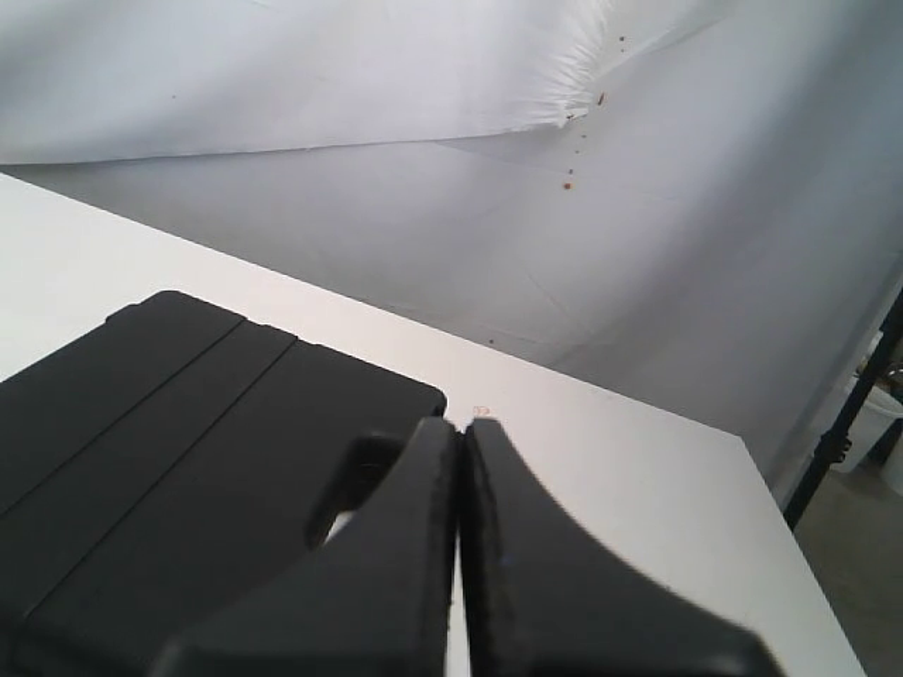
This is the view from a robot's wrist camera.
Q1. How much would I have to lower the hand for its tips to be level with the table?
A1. 21.3 centimeters

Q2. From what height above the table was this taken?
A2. 28.7 centimeters

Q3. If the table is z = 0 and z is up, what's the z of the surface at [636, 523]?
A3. 0.0 centimeters

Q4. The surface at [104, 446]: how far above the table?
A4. 6.0 centimeters

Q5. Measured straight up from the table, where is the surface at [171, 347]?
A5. 5.9 centimeters

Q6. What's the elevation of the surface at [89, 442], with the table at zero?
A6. 5.9 centimeters

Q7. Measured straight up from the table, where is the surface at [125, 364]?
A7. 5.9 centimeters

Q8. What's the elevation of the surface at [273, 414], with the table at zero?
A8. 6.3 centimeters

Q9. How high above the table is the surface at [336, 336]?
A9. 0.0 centimeters

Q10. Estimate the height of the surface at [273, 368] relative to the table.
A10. 6.1 centimeters

